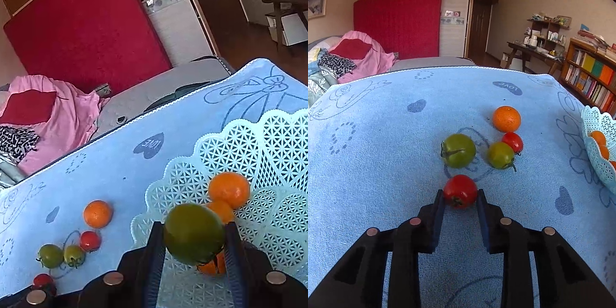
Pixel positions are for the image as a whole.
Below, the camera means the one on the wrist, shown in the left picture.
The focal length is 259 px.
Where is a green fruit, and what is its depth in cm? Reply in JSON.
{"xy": [194, 233], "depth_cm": 10.6}
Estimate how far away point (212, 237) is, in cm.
10.7
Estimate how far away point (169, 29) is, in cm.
297.4
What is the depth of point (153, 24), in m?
2.907
